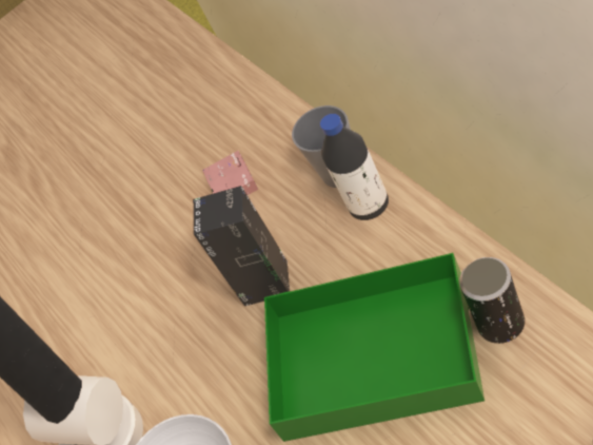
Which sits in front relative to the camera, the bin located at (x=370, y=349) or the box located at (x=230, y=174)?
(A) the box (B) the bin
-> (B)
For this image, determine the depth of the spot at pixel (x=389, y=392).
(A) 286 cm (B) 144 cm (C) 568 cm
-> (B)
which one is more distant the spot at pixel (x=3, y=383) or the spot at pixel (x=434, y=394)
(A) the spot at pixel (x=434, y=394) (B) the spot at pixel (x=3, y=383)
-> (B)
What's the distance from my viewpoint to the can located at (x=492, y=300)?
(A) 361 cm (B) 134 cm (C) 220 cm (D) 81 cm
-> (B)
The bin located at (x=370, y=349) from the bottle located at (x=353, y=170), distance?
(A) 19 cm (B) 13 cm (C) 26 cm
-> (C)
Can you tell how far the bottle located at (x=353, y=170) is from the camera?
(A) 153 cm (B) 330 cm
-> (A)
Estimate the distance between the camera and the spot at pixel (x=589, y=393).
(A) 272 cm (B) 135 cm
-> (B)
